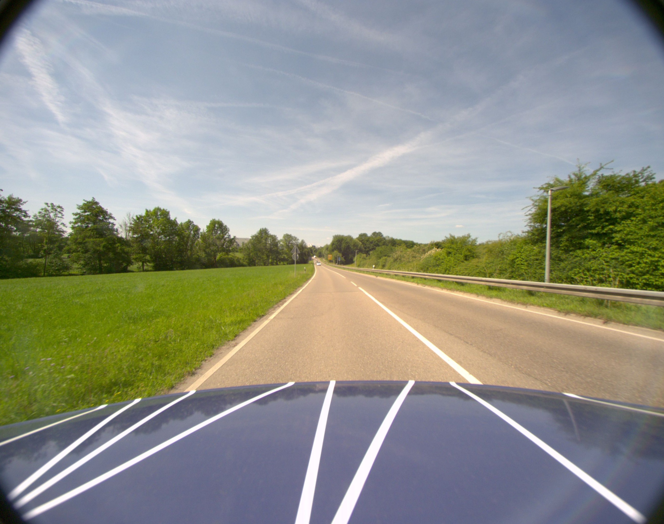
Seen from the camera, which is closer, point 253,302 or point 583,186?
point 253,302

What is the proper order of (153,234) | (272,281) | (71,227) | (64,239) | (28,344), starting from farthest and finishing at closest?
(153,234) → (71,227) → (64,239) → (272,281) → (28,344)

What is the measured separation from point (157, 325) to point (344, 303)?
5.89 meters

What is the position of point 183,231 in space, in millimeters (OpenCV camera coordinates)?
(-40770, -8854, 63258)

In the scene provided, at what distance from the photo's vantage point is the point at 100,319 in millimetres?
6590

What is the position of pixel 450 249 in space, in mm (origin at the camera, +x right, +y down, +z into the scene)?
(10438, -1350, 20840)

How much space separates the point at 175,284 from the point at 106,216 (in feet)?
172

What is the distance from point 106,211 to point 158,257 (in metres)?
16.2

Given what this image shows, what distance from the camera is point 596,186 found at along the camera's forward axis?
397 inches

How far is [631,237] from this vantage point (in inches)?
344

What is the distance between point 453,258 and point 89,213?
68.8 meters

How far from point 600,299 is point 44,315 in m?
15.7

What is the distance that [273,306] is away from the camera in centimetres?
871

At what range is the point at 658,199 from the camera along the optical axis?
8.13 metres

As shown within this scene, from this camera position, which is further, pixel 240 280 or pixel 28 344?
pixel 240 280

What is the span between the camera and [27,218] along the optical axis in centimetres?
3791

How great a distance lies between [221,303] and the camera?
30.5 ft

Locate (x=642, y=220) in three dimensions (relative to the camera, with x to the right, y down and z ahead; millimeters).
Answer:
(11261, -1597, 8498)

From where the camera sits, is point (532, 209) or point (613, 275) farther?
point (532, 209)

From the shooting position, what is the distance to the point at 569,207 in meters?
9.99

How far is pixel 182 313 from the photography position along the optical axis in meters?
7.38

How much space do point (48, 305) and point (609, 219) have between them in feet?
73.2

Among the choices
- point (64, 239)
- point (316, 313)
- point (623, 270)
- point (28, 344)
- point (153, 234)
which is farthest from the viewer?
point (153, 234)
